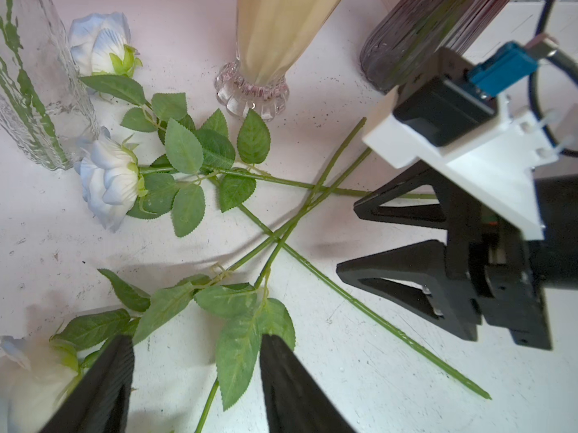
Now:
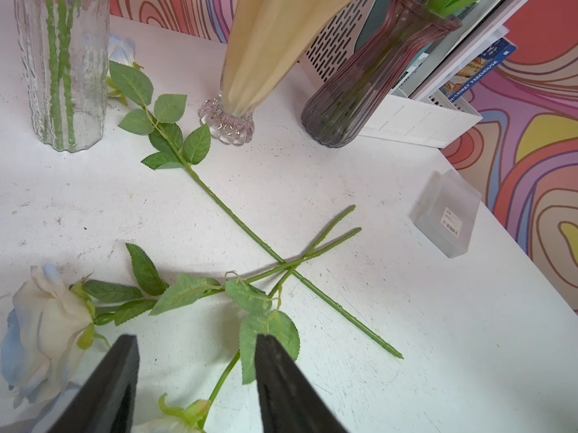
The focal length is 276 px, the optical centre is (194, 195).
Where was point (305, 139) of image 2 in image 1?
[363, 92]
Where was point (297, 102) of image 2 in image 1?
[356, 35]
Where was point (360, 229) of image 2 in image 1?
hidden
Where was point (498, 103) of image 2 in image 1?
out of view
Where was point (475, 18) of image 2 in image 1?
out of view
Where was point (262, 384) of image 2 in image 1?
on the gripper
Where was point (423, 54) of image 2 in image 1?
out of view
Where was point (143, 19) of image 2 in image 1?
out of view
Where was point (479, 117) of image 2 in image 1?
out of view
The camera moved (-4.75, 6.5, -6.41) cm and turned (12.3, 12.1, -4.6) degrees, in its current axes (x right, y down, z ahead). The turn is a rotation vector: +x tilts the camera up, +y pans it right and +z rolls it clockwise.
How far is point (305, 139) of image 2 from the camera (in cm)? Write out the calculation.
In image 1: (363, 92)
Lens distortion: small, but non-square pixels can throw off triangulation
Estimated depth: about 48.5 cm
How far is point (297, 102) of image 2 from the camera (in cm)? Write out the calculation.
In image 1: (356, 35)
Lens distortion: small, but non-square pixels can throw off triangulation
Estimated depth: about 55.1 cm
